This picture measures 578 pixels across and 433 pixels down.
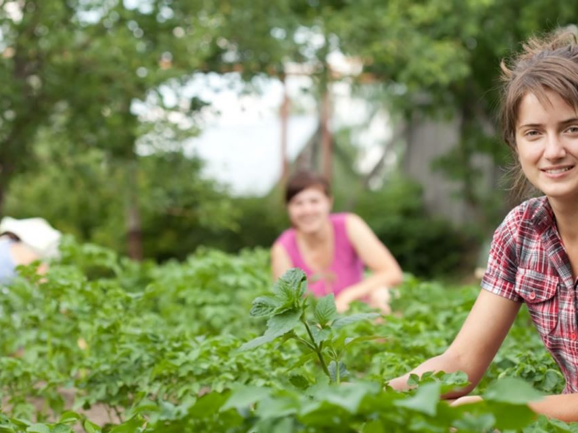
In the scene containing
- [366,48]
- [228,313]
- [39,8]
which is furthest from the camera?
[366,48]

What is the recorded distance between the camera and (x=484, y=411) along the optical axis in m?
1.47

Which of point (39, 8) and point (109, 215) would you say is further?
point (109, 215)

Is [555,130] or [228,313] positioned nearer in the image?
[555,130]

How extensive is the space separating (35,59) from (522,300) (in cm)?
601

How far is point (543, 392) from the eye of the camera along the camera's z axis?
2.43 meters

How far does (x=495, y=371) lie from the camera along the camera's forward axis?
2850 millimetres

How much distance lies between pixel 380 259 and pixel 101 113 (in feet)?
10.1

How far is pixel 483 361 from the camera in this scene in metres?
2.37

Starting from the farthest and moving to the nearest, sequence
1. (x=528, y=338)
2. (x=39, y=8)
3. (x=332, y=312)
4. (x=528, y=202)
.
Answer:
(x=39, y=8) → (x=528, y=338) → (x=528, y=202) → (x=332, y=312)

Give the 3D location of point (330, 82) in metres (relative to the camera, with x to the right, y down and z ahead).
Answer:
(0.37, -1.17, 9.15)

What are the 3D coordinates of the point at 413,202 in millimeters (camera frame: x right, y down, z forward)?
(1646, -179, 13778)

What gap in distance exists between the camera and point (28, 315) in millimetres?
3616

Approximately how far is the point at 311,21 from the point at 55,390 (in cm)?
584

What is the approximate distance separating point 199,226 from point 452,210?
11.0ft

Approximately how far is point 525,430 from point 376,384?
51cm

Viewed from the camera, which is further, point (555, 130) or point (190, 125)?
point (190, 125)

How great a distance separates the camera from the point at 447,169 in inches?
469

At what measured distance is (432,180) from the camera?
1404 centimetres

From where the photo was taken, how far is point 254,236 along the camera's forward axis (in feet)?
42.4

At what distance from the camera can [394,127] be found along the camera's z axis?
52.8ft

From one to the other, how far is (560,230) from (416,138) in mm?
12068

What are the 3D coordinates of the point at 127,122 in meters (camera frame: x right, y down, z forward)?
(-1.22, -0.71, 7.92)
